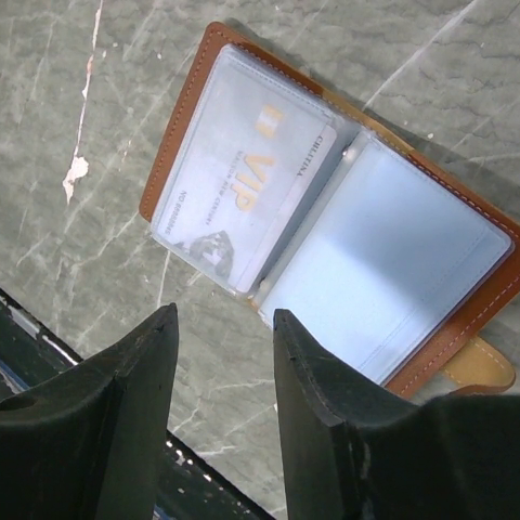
**What does the grey-silver credit card measure across?
A. 1in
B. 2in**
B

**Between the card holder at pixel (x=434, y=255) and the grey-silver credit card, what's closest to the camera?
A. the grey-silver credit card
B. the card holder**
B

